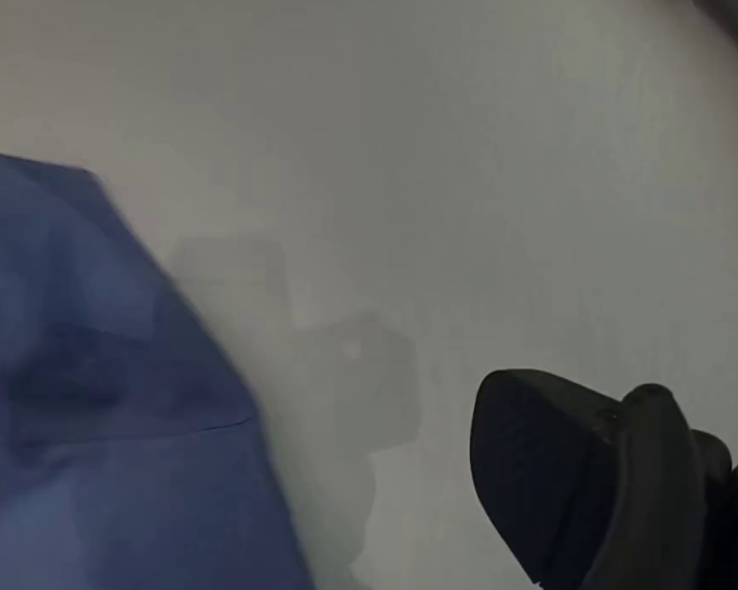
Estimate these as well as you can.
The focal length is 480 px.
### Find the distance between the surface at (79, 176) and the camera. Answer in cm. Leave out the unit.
19.2

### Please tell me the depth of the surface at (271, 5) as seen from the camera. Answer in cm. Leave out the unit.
27.9

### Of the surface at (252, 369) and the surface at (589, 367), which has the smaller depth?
surface at (252, 369)

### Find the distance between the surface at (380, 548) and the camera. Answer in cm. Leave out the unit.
18.9

